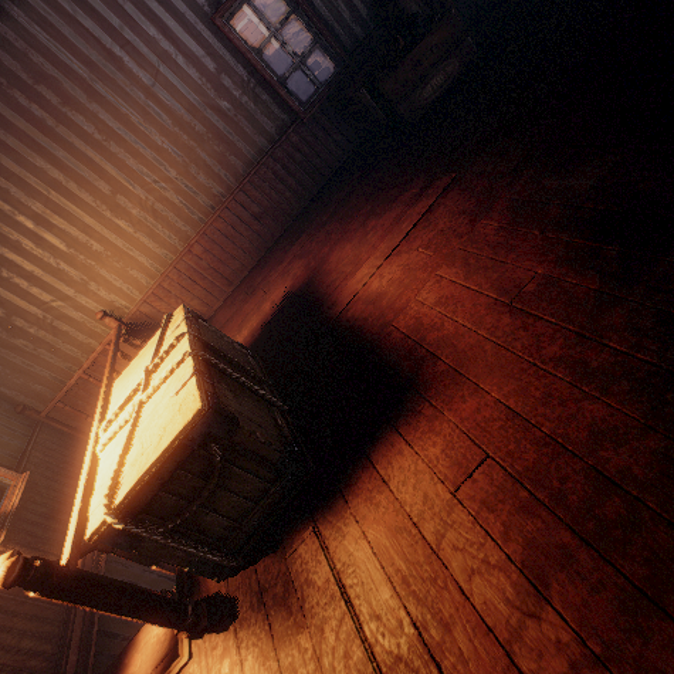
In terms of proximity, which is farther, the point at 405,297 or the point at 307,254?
the point at 307,254

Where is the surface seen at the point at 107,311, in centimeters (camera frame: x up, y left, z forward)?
(34, 304, 636)

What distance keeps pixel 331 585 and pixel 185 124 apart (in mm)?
5652

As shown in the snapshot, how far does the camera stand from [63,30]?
525 cm

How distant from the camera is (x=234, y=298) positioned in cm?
647

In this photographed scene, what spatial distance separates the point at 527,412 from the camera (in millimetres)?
2087

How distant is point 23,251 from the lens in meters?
5.83

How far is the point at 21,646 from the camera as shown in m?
3.85

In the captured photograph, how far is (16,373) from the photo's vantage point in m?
6.26

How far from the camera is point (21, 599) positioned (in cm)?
417

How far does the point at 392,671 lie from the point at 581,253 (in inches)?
87.7

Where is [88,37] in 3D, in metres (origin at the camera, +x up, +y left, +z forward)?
(3.34, 2.74, 5.34)

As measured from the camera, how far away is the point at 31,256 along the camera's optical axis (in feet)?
19.3

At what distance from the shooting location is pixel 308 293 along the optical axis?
476cm

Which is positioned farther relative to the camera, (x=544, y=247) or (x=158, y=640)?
(x=158, y=640)

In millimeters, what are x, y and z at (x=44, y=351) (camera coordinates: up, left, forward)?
(-188, 3785, 6280)

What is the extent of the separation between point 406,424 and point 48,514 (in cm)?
454

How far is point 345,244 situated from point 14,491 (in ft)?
14.2

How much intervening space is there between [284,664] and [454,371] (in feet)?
5.71

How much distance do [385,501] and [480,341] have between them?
41.1 inches

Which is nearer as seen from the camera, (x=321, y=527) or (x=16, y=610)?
(x=321, y=527)

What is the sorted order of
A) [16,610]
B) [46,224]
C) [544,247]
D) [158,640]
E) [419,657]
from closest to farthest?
[419,657], [544,247], [158,640], [16,610], [46,224]

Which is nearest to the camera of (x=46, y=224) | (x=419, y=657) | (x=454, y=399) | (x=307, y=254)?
(x=419, y=657)
